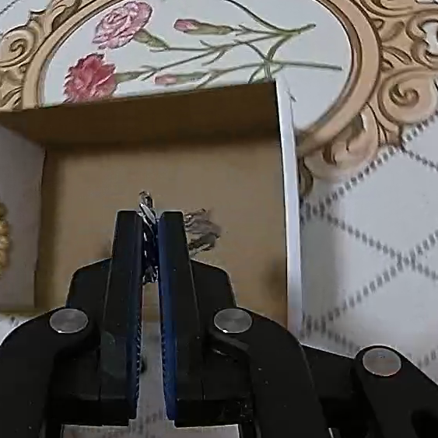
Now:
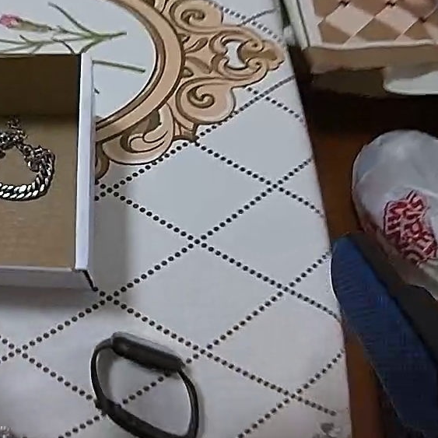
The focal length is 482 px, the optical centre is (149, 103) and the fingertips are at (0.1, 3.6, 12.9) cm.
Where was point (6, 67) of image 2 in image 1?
[193, 98]
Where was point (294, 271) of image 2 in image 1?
out of view
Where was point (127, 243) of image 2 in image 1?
[336, 267]
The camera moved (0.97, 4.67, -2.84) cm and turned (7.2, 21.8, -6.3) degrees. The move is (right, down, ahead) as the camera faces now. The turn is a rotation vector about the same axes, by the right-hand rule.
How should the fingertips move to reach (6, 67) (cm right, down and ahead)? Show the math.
Match in image 1: (193, 98)
Lens distortion: small
With the camera's turn undone = (193, 98) rotated by (-7.2, -21.8, 6.3) degrees = (2, 155)
Disparity in y = 155 - 67 = 88 px
Pixels from centre = 155 - 103 = 52 px
Depth = (focal length · move down - pixels from centre · move ahead) / disparity = (482 · 4.67 - 52 · (-2.84)) / 88 = (2250.94 - (-147.68)) / 88 = 2398.62 / 88 = 27.3 cm
Right of the camera ≈ -8.3 cm
Down from the camera ≈ -2.1 cm
Offset = (right, down, depth) - fingertips = (-8.3, -2.1, 27.3) - (0.1, 3.6, 12.9) = (-8.4, -5.7, 14.4) cm
Would the fingertips close on that exact spot? no
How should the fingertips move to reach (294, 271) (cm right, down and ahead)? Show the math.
Match in image 1: out of view, so can't triangulate
Depth by eye ≈ 27.5 cm
Right of the camera ≈ 9.0 cm
Down from the camera ≈ 10.4 cm
Offset = (right, down, depth) - fingertips = (9.0, 10.4, 27.5) - (0.1, 3.6, 12.9) = (8.9, 6.8, 14.6) cm
Would the fingertips close on that exact spot? no
